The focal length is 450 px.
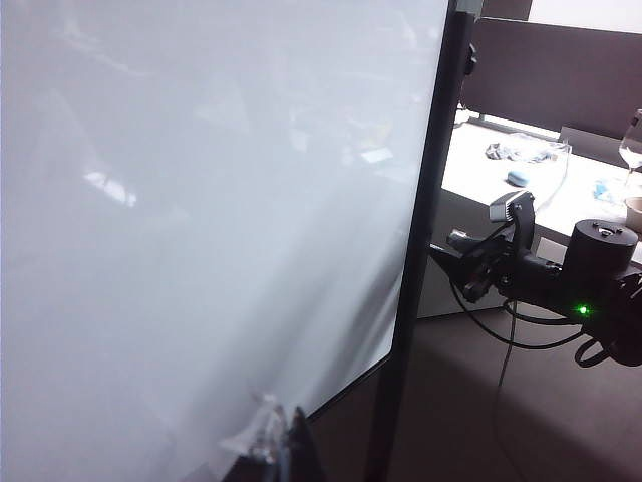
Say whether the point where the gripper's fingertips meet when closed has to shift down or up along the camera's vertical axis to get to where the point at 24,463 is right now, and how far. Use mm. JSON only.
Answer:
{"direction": "down", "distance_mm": 115}

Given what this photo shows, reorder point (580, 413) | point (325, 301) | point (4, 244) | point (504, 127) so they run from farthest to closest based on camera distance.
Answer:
point (504, 127) > point (580, 413) > point (325, 301) > point (4, 244)

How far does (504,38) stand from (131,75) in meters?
1.620

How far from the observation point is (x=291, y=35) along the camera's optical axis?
34.7 cm

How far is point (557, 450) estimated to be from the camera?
134.8 cm

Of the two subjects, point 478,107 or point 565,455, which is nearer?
point 565,455

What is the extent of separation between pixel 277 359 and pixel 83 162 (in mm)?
296

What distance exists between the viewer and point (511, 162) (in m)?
1.323

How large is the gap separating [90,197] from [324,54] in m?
0.215

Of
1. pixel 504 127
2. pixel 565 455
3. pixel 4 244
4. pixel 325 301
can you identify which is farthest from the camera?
pixel 504 127

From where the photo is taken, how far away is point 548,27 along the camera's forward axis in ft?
4.817

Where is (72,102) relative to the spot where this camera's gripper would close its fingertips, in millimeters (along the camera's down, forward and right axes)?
(-115, 159, -133)

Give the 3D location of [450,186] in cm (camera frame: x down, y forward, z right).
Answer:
(-14.0, 113.7, 30.3)

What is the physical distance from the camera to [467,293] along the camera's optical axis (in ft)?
1.725

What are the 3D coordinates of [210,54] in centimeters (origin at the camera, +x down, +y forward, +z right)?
(-12.5, 30.4, -7.9)

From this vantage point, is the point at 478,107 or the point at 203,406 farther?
the point at 478,107

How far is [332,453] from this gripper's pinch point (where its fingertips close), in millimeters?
1388

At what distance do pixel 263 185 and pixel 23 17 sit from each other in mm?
196

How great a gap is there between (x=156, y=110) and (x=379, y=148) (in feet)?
0.836

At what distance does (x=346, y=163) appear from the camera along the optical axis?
0.454 meters

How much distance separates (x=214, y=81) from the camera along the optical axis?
0.314 metres

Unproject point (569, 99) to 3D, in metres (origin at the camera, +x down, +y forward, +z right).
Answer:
(-0.458, 1.473, 0.771)

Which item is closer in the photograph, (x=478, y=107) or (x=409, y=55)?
(x=409, y=55)

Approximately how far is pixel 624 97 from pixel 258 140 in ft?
4.585

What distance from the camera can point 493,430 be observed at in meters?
1.402

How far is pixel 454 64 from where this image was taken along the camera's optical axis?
0.510 metres

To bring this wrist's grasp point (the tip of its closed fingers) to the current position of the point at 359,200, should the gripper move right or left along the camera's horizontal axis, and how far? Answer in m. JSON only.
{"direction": "right", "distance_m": 0.042}
